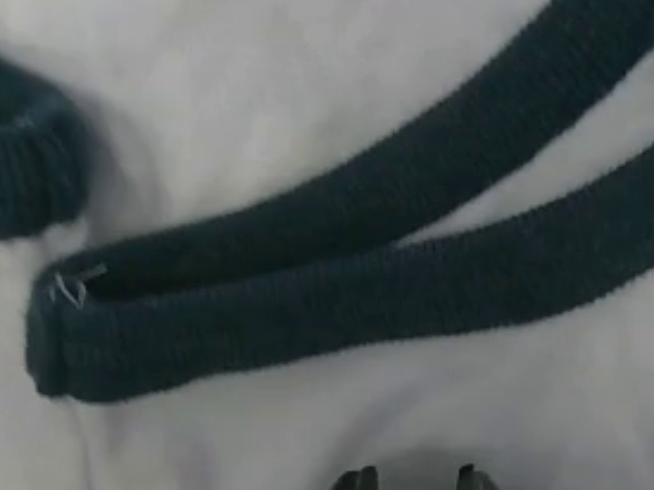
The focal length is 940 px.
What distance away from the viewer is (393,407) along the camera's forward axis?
5.98 inches

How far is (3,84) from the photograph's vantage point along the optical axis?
0.516 feet

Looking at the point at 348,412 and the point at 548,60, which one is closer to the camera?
the point at 548,60

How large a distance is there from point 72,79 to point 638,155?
9.1 centimetres

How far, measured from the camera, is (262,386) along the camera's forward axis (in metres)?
0.159

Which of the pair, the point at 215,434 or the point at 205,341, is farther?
the point at 215,434

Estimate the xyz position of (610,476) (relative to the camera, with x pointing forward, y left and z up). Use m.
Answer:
(0.141, -0.045, -0.036)

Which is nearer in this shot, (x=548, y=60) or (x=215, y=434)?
(x=548, y=60)

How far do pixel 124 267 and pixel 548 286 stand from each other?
6.3 centimetres

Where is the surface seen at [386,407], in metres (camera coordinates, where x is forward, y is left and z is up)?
(0.152, -0.010, -0.027)

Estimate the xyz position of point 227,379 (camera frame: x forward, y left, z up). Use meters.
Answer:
(0.161, 0.017, -0.023)

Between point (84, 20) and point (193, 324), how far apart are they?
5.3cm

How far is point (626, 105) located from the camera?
0.133 metres

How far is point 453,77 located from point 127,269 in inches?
2.22

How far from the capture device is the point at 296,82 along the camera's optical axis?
14.9cm

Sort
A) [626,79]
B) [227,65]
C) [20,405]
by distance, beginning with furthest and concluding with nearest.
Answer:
[20,405] → [227,65] → [626,79]

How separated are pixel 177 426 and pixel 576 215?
0.259ft

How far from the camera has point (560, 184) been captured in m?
0.137

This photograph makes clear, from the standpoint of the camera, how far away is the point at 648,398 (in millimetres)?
138

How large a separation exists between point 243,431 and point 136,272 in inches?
1.37

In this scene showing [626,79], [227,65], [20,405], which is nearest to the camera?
[626,79]

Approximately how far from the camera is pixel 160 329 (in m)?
0.141

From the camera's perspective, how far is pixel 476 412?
14.7 cm
